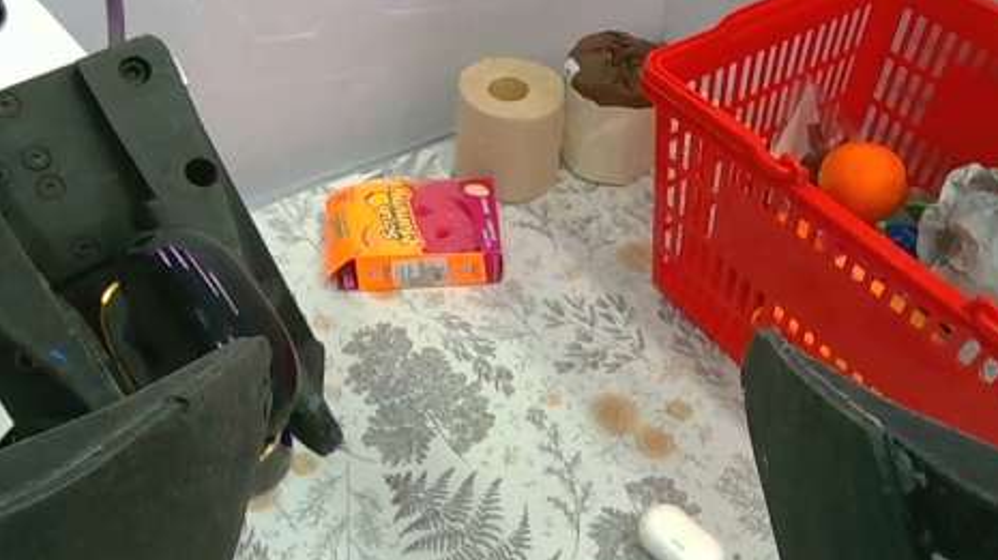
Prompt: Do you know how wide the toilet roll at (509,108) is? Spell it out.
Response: ten centimetres

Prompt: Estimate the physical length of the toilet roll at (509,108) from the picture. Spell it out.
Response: fourteen centimetres

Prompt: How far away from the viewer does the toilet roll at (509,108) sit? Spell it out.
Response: eighty centimetres

